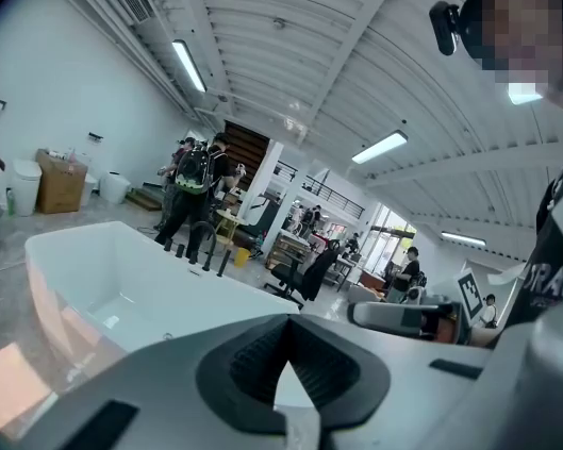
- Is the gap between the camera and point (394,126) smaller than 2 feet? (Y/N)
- N.
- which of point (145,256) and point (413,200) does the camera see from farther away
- My answer is point (413,200).
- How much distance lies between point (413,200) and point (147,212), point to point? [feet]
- I get 18.2 feet.
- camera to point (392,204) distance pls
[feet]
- Close to 11.5 feet.
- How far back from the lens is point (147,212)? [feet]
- Its depth is about 8.5 feet.
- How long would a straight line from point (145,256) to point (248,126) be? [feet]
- roughly 10.7 feet
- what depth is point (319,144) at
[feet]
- 10.1 feet.
